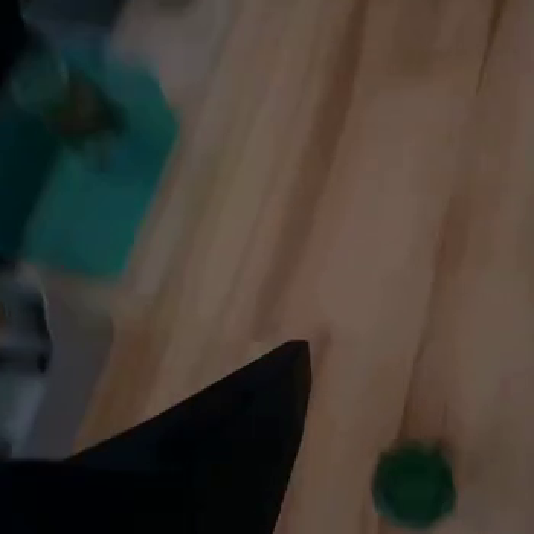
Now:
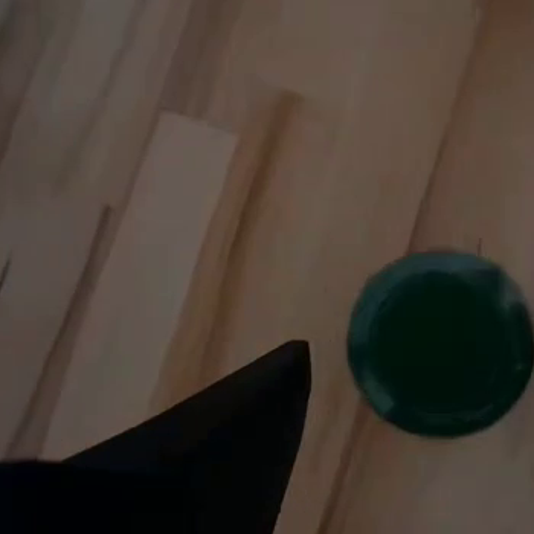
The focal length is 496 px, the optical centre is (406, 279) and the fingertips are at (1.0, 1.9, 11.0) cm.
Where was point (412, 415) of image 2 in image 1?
[403, 521]
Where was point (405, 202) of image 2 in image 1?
[398, 390]
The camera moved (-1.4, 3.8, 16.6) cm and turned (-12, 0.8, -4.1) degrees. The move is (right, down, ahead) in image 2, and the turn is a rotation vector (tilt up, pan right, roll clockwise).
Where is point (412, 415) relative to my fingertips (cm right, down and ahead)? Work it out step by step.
Same point in image 1: (403, 521)
Lens distortion: small
Without the rotation = (403, 521) rotated by (12, -0.8, 4.1) degrees = (384, 402)
Shift in x = 384 - 412 = -28 px
Pixels from centre = 384 - 406 = -22 px
Depth = (focal length · move right - pixels from centre · move ahead) / shift = (496 · (-1.4) - (-22) · 16.6) / (-28) = (-694.4 - (-365.2)) / (-28) = -329.2 / (-28) = 11.8 cm
Right of the camera = (x - centre x) · depth / focal length = (412 - 406) · 11.8 / 496 = 0.1 cm
Down from the camera = (y - centre y) · depth / focal length = (415 - 279) · 11.8 / 496 = 3.2 cm
From the fingertips = (right, down, depth) - fingertips = (0.1, 3.2, 11.8) - (1.0, 1.9, 11.0) = (-0.9, 1.3, 0.8) cm
If I closed now, would that point be between the fingertips? maybe
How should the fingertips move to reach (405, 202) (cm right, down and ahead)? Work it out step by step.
Same point in image 1: (398, 390)
Lens distortion: small
Without the rotation = (398, 390) rotated by (12, -0.8, 4.1) degrees = (387, 283)
Shift in y = 283 - 202 = 81 px
Pixels from centre = 283 - 279 = 4 px
Depth = (focal length · move down - pixels from centre · move ahead) / shift = (496 · 3.8 - 4 · 16.6) / 81 = (1884.8 - 66.4) / 81 = 1818.4 / 81 = 22.4 cm
Right of the camera = (x - centre x) · depth / focal length = (405 - 406) · 22.4 / 496 = 0.0 cm
Down from the camera = (y - centre y) · depth / focal length = (202 - 279) · 22.4 / 496 = -3.5 cm
From the fingertips = (right, down, depth) - fingertips = (0.0, -3.5, 22.4) - (1.0, 1.9, 11.0) = (-1.0, -5.4, 11.4) cm
If I closed now, would that point be between the fingertips? no
